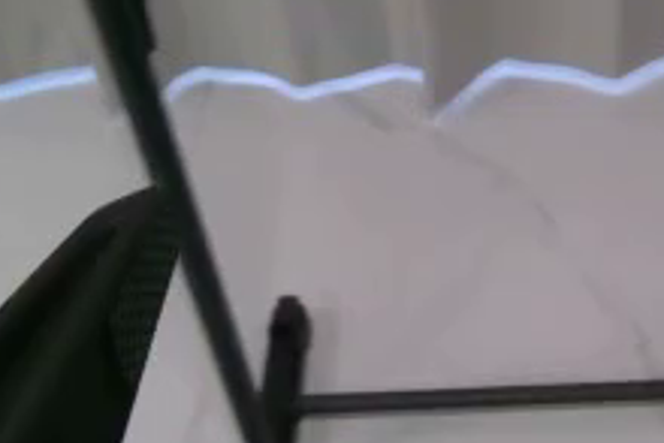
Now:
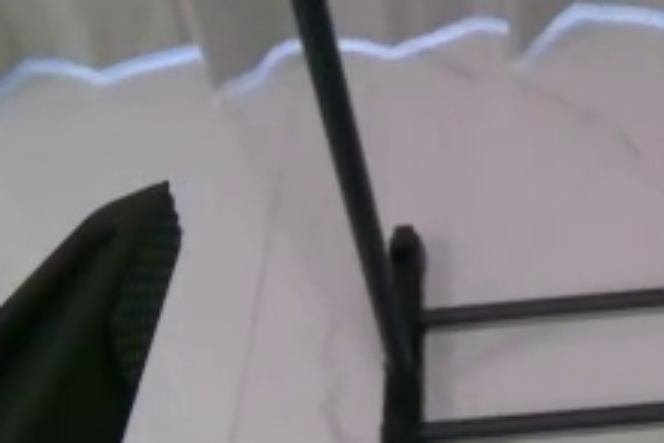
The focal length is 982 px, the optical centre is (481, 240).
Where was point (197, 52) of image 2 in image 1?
[94, 74]
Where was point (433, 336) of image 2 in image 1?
[307, 426]
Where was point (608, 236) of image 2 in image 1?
[511, 317]
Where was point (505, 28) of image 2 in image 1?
[421, 77]
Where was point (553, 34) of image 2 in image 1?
[478, 90]
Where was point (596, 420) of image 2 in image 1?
out of view
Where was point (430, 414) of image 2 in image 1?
out of view
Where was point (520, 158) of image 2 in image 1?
[428, 221]
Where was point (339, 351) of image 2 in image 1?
[207, 434]
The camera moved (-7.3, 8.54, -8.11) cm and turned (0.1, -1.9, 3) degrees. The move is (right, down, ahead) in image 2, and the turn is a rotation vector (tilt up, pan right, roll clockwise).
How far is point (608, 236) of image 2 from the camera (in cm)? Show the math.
In image 1: (511, 317)
Lens distortion: small
Corrected for the turn = (511, 317) rotated by (-0.1, 1.9, -3) degrees = (548, 316)
Parallax in y = 316 - 236 = 80 px
Pixels from centre = 316 - 240 = 76 px
Depth = (focal length * move down - pixels from centre * move ahead) / parallax = (982 * 8.54 - 76 * (-8.11)) / 80 = (8386.28 - (-616.36)) / 80 = 9002.64 / 80 = 112.5 cm
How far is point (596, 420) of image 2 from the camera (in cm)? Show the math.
In image 1: out of view, so can't triangulate
Estimated depth ≈ 92.6 cm
